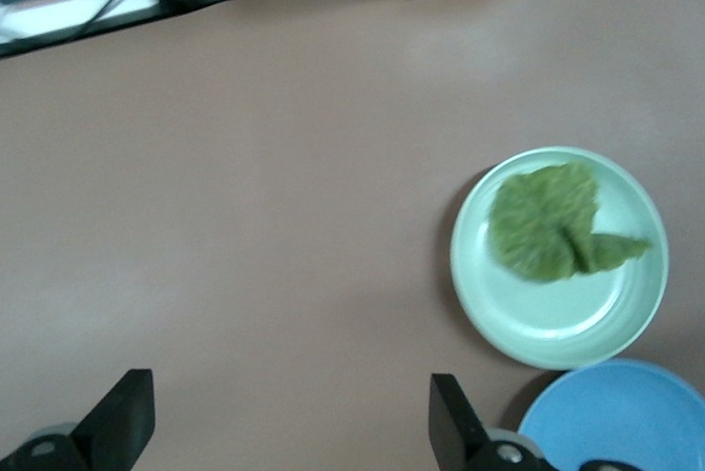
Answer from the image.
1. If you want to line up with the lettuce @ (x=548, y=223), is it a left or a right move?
Right!
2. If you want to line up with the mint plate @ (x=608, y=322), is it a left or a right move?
Right!
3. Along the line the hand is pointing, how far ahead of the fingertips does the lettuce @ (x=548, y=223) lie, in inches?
10.8in or so.
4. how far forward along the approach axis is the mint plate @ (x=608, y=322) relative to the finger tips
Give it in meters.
Estimated 0.263m.
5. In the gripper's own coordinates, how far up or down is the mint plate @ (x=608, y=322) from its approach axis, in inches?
It's 2.3in down.
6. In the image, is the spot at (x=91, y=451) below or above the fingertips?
In the image, the spot at (x=91, y=451) is below the fingertips.
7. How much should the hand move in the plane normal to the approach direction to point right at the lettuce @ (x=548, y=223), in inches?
Go 8.7in right and 1.3in up.
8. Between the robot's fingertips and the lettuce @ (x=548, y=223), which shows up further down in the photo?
In the photo, the robot's fingertips appear further down.
